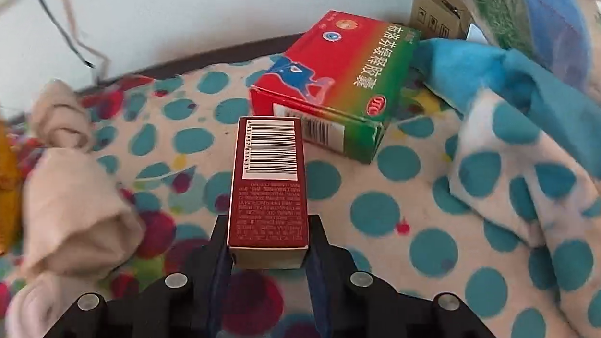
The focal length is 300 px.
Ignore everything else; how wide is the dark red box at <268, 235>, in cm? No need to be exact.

3 cm

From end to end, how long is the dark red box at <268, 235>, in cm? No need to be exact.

6 cm

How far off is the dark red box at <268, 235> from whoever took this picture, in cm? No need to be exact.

10 cm

